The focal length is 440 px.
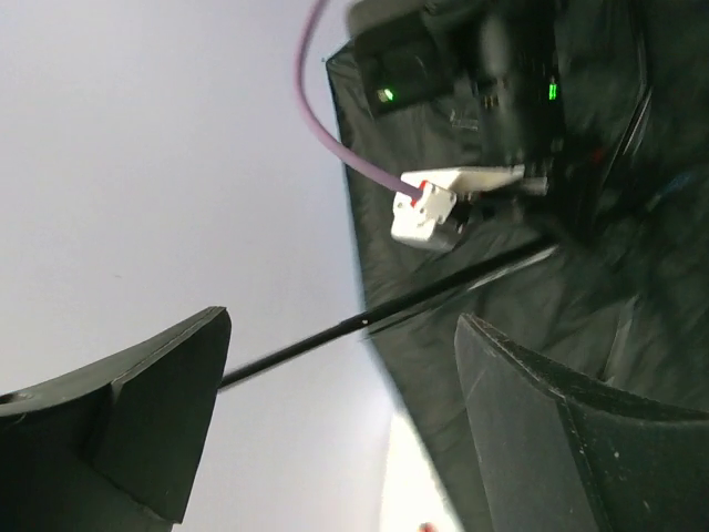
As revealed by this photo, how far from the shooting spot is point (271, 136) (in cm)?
71.3

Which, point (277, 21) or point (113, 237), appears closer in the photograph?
point (113, 237)

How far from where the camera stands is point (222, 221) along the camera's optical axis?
66.2 centimetres

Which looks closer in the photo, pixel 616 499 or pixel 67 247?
pixel 616 499

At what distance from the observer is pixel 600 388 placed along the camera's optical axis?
3.37 inches

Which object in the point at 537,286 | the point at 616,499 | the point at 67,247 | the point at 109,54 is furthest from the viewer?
the point at 109,54

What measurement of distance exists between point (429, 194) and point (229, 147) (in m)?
0.512

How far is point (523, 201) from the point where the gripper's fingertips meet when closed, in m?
0.190

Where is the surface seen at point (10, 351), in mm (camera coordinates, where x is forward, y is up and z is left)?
(525, -99, 425)

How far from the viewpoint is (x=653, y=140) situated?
1.398ft

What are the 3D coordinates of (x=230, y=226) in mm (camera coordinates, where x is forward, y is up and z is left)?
(668, 69, 195)

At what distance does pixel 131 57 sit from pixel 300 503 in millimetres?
722

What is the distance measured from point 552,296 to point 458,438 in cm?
28.5

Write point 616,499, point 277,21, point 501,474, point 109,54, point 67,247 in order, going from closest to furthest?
point 616,499, point 501,474, point 67,247, point 109,54, point 277,21

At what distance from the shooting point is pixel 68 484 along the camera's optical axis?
68 mm

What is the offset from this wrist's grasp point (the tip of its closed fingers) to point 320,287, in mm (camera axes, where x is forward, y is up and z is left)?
(584, -9, 56)

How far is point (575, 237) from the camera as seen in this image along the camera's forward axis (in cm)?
33.1

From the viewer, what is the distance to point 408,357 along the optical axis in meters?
0.703

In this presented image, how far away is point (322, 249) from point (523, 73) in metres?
0.507

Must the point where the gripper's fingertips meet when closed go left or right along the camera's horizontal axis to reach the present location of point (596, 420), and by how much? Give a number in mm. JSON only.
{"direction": "right", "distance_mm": 42}

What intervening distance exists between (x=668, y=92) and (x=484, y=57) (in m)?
0.262

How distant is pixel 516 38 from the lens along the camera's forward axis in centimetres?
26.2

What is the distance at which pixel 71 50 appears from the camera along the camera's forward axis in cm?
58.3

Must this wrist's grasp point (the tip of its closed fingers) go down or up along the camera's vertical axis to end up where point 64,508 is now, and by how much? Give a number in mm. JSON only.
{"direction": "down", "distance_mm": 20}

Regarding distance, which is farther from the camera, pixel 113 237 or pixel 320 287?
pixel 320 287

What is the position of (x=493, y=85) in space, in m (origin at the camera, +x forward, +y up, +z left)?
(0.278, 0.120, -0.088)

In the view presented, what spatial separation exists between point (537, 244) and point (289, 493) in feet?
1.728
